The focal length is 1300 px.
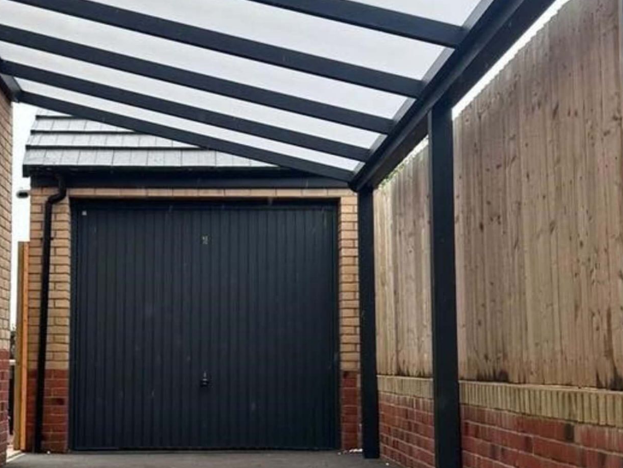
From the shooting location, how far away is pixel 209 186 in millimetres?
14036

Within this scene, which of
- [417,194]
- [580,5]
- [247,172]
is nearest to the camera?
[580,5]

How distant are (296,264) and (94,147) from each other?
2.53m

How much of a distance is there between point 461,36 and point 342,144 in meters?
4.02

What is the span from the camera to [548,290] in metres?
6.65

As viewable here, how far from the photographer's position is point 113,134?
1407cm

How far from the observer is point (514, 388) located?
7.21 meters

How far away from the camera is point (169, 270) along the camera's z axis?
14060 millimetres

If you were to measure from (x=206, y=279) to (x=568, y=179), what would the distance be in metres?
8.18

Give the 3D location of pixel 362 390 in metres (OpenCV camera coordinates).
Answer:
(0.48, 1.49, 12.69)

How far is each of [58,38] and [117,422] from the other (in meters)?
5.63

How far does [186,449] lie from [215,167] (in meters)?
3.00

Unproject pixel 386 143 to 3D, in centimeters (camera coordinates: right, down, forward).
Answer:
(60, -73, 1049)

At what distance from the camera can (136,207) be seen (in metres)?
14.1

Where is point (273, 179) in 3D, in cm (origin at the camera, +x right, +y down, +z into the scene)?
(-41, -59, 1412)

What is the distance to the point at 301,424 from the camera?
14136 millimetres

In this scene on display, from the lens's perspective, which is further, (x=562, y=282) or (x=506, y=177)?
(x=506, y=177)

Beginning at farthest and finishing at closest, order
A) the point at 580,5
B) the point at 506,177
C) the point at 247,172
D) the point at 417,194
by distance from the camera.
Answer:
the point at 247,172 → the point at 417,194 → the point at 506,177 → the point at 580,5

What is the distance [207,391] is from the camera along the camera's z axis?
14054 millimetres

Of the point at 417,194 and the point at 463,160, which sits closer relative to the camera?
the point at 463,160

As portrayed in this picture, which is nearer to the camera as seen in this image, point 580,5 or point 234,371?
point 580,5

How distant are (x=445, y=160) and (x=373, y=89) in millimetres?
708

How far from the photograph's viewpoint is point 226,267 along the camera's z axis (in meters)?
14.1
